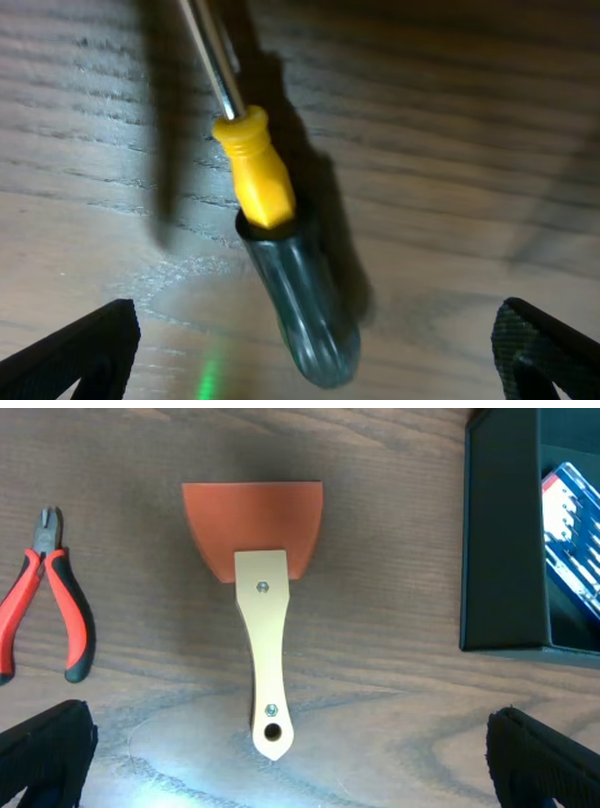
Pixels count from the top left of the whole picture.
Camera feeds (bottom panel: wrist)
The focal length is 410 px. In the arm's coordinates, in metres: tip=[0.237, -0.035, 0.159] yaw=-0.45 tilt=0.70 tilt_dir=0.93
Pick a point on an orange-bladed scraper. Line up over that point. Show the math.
Orange-bladed scraper: pixel (263, 596)
Going straight down, the gripper lands at: (247, 695)
Offset right in the image ≈ 0.007 m
Offset up in the image ≈ 0.061 m
Image right, in the arm's axes = (cos(yaw), sin(yaw)) = (cos(-0.45), sin(-0.45)) = (0.900, -0.435)
Image up, in the arm's axes = (-sin(yaw), cos(yaw)) = (0.435, 0.900)
Move = offset right × image right + offset up × image up = 0.007 × (0.900, -0.435) + 0.061 × (0.435, 0.900) = (0.033, 0.052) m
Goal = tip + move = (0.237, -0.035) + (0.033, 0.052) = (0.270, 0.017) m
Distance to move = √(0.033² + 0.052²) = 0.062 m
Already lined up (within 0.02 m)? 0.062 ≥ 0.02, so no
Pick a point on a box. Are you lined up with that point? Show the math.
Box: pixel (504, 546)
Going straight down, the gripper lands at: (247, 695)
Offset right in the image ≈ 0.155 m
Offset up in the image ≈ 0.094 m
Image right, in the arm's axes = (cos(yaw), sin(yaw)) = (cos(-0.45), sin(-0.45)) = (0.900, -0.435)
Image up, in the arm's axes = (-sin(yaw), cos(yaw)) = (0.435, 0.900)
Move = offset right × image right + offset up × image up = 0.155 × (0.900, -0.435) + 0.094 × (0.435, 0.900) = (0.180, 0.017) m
Goal = tip + move = (0.237, -0.035) + (0.180, 0.017) = (0.417, -0.018) m
Distance to move = √(0.180² + 0.017²) = 0.181 m
Lined up (within 0.02 m)? 0.181 ≥ 0.02, so no
